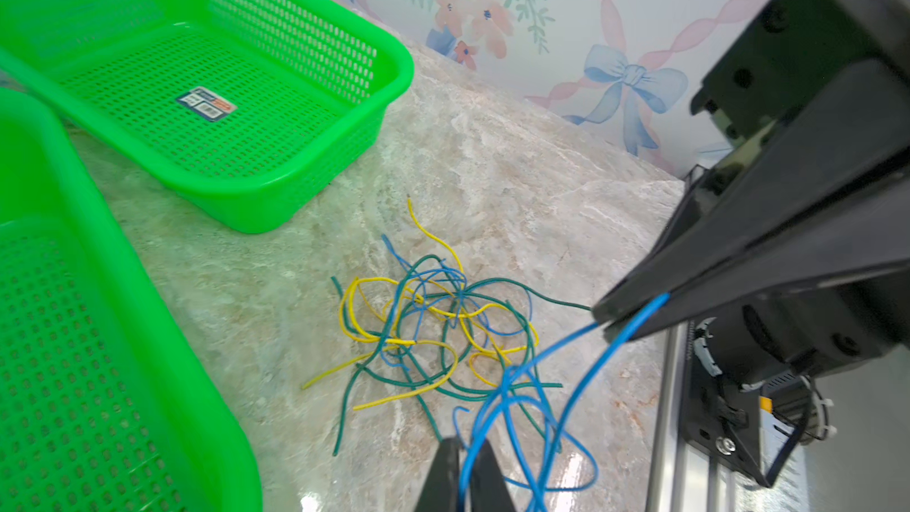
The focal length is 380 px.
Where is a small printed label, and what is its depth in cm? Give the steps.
Location: (201, 100)
Edges: (186, 92), (226, 115)
Span in the image = sqrt((226 - 186)^2 + (115 - 92)^2) = 46 px
Real span ≈ 5.3 cm
Distance from the camera = focal length * real span / span in the image = 380 * 5.3 / 46 = 43.8 cm
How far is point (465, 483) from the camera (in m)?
0.079
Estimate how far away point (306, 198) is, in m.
0.363
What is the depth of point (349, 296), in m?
0.334
